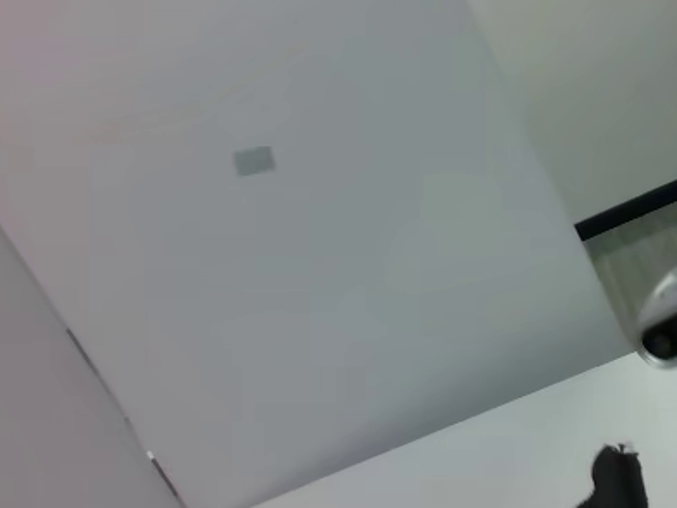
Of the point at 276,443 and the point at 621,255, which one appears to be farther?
the point at 621,255

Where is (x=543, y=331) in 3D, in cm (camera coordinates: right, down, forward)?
(16.9, 6.4, 85.7)

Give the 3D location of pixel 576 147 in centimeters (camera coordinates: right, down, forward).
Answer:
(58.3, -26.3, 254.0)

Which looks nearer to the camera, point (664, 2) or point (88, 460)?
point (88, 460)

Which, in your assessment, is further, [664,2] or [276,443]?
[664,2]

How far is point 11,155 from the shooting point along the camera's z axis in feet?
2.688

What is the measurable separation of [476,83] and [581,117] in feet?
5.889

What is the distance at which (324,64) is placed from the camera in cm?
78.9

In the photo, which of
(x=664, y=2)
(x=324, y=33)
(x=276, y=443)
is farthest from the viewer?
(x=664, y=2)

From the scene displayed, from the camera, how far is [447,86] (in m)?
0.793

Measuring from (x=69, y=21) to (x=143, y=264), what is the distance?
0.194 meters

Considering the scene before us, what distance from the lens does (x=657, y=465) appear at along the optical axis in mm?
670

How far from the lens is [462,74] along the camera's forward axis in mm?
789

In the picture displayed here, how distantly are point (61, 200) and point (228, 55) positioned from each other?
0.573 ft

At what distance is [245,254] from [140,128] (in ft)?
0.416

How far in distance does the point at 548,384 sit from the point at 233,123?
0.334 metres

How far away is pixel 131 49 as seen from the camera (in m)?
0.789

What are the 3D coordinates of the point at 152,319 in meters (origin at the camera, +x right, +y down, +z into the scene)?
(-0.150, 0.053, 0.864)

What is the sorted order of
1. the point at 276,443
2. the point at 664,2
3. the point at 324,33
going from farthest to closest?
1. the point at 664,2
2. the point at 276,443
3. the point at 324,33

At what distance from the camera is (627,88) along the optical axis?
248.3 cm

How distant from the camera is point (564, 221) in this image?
82.7 centimetres

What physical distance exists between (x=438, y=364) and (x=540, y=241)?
13.4cm

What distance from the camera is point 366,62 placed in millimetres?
788
